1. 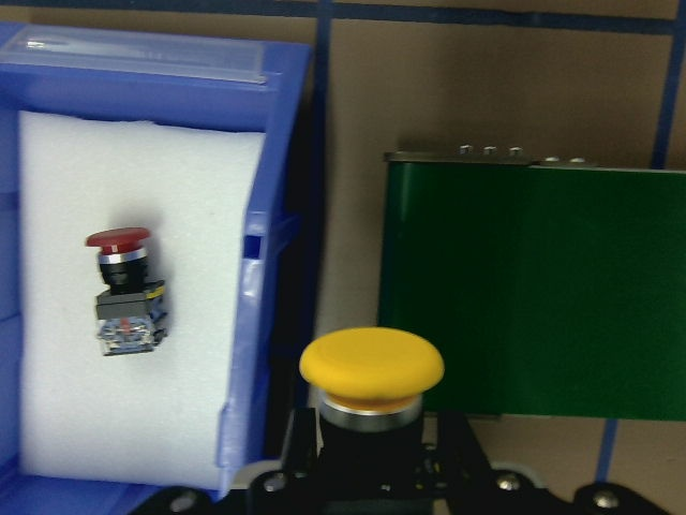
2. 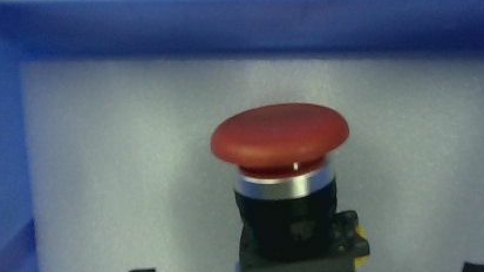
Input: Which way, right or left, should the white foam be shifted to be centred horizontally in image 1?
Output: right
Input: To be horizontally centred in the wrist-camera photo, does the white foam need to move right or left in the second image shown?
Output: left
